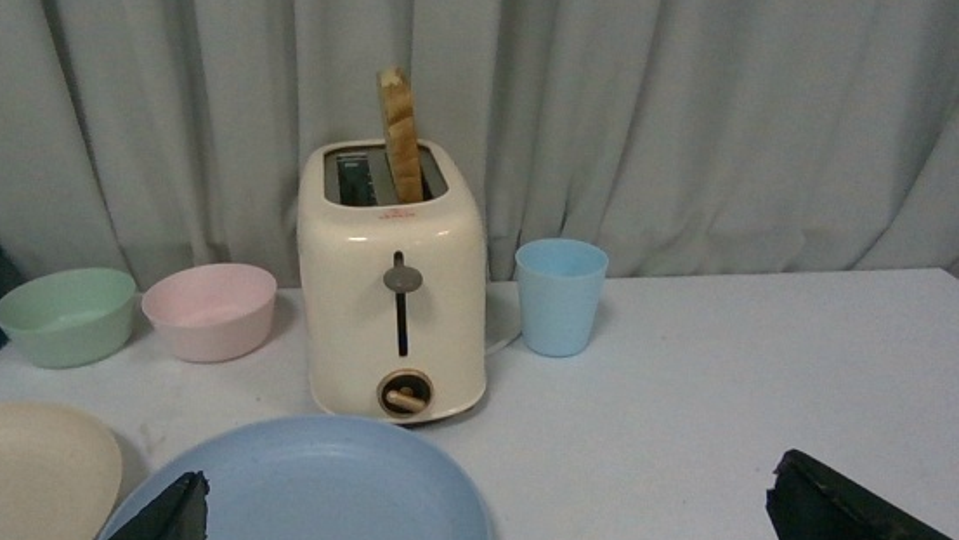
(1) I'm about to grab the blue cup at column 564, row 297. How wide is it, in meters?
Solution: I'd estimate 0.067 meters.
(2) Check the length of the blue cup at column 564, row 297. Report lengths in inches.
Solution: close to 4.1 inches
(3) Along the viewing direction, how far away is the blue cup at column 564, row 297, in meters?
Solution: About 0.561 meters from the camera.
